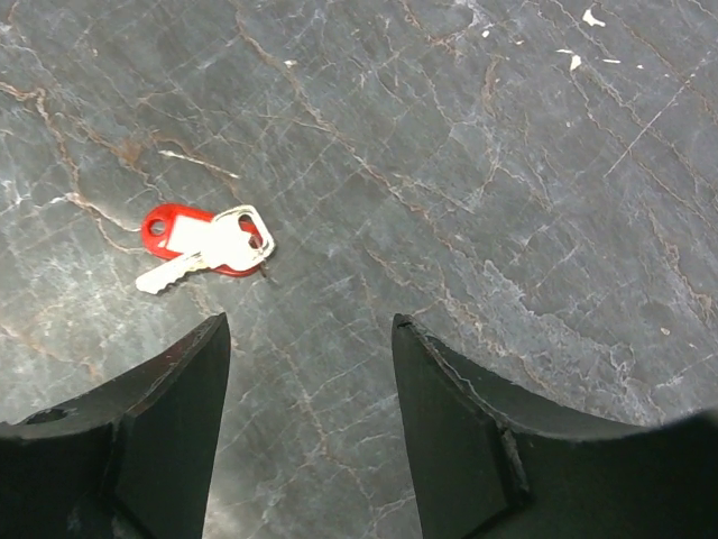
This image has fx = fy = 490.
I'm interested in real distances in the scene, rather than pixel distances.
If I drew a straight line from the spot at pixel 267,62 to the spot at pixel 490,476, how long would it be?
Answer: 187 mm
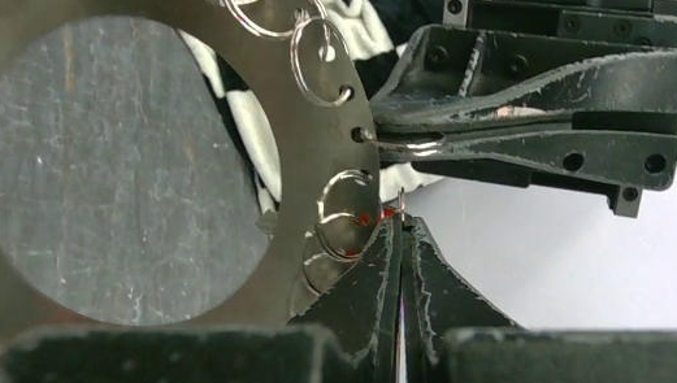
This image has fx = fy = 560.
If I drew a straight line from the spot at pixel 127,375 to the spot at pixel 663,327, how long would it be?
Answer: 875 mm
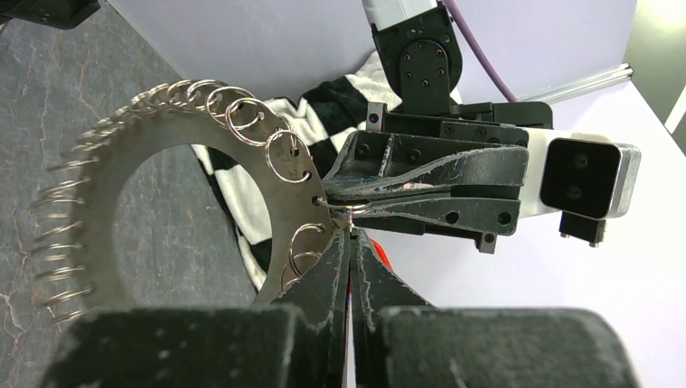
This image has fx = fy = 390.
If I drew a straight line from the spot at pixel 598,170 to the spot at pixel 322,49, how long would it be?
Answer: 727 mm
